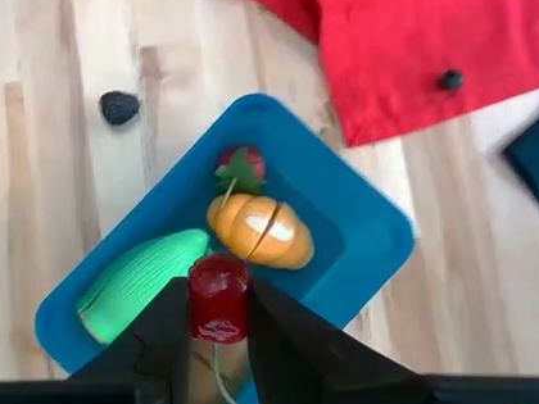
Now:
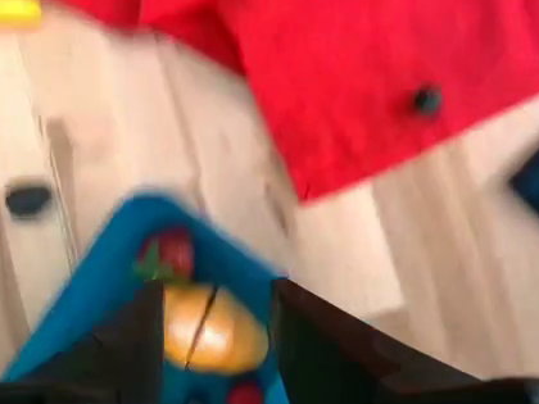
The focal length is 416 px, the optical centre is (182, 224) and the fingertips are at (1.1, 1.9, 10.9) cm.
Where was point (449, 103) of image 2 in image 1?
[465, 86]
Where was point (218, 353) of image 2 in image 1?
[277, 248]
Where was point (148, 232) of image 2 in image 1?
[238, 141]
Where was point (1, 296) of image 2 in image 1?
[77, 199]
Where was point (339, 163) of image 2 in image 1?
[380, 120]
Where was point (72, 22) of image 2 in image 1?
out of view
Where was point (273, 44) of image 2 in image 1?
[345, 14]
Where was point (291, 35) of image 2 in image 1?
[357, 11]
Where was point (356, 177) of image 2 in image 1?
[392, 133]
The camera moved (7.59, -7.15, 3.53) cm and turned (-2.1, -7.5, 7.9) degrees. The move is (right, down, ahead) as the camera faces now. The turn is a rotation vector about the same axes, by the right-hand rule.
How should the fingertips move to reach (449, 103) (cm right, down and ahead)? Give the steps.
Same point in image 1: (465, 86)
Lens distortion: small
Without the rotation = (465, 86) rotated by (2.1, 7.5, -7.9) degrees = (532, 7)
Shift in y = 7 - 103 = -96 px
Pixels from centre = 7 - 224 = -217 px
Depth = (focal length * move down - pixels from centre * move ahead) / shift = (416 * (-7.15) - (-217) * 3.53) / (-96) = (-2974.4 - (-766.01)) / (-96) = -2208.39 / (-96) = 23.0 cm
Right of the camera: about 15.0 cm
Down from the camera: about -6.8 cm
From the fingertips = (right, down, depth) - fingertips = (15.0, -6.8, 23.0) - (1.1, 1.9, 10.9) = (13.9, -8.7, 12.1) cm
Is that point where the fingertips would close? no
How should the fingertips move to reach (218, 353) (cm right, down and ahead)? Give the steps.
Same point in image 1: (277, 248)
Lens distortion: small
Without the rotation = (277, 248) rotated by (2.1, 7.5, -7.9) degrees = (338, 216)
Shift in y = 216 - 353 = -137 px
Pixels from centre = 216 - 224 = -8 px
Depth = (focal length * move down - pixels from centre * move ahead) / shift = (416 * (-7.15) - (-8) * 3.53) / (-137) = (-2974.4 - (-28.24)) / (-137) = -2946.16 / (-137) = 21.5 cm
Right of the camera = (x - centre x) * depth / focal length = (218 - 182) * 21.5 / 416 = 1.9 cm
Down from the camera = (y - centre y) * depth / focal length = (353 - 224) * 21.5 / 416 = 6.7 cm
From the fingertips = (right, down, depth) - fingertips = (1.9, 6.7, 21.5) - (1.1, 1.9, 10.9) = (0.8, 4.8, 10.6) cm
Is that point where the fingertips would close? no
